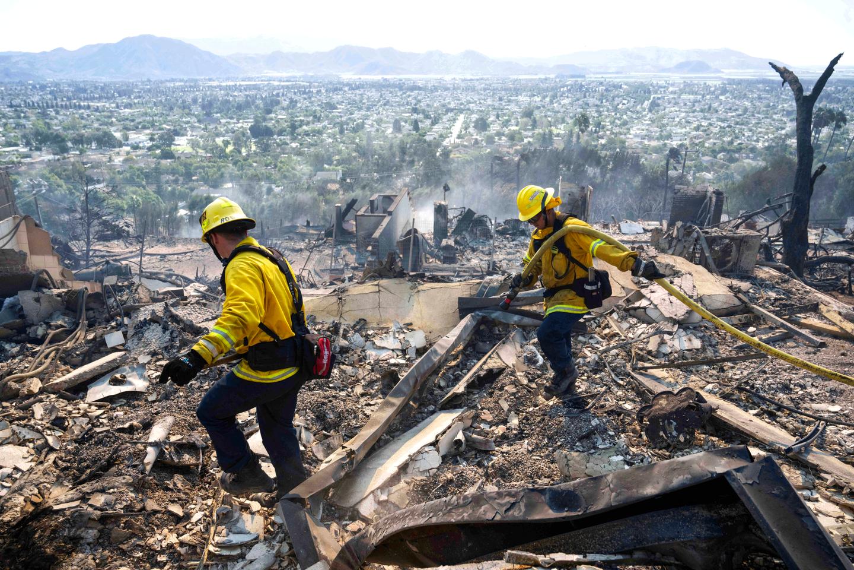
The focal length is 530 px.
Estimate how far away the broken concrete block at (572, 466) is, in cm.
344.1
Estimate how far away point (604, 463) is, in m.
3.434
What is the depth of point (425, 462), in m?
3.600
